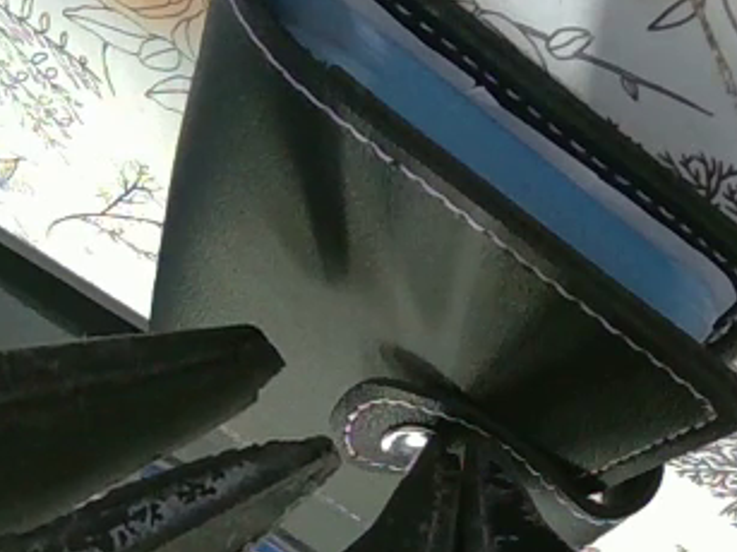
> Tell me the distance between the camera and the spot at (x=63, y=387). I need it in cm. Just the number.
11.5
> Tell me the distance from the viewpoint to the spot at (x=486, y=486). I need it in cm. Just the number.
11.7
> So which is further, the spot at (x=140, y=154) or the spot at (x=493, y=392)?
spot at (x=140, y=154)
